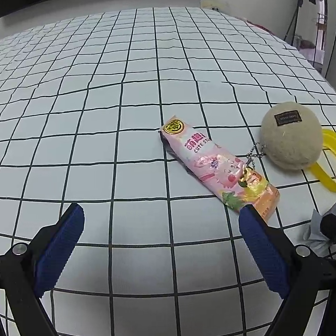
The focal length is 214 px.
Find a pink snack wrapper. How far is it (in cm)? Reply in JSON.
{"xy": [218, 169], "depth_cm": 16.7}
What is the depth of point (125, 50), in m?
0.337
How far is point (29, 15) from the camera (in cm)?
102.4
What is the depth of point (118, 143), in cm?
20.9
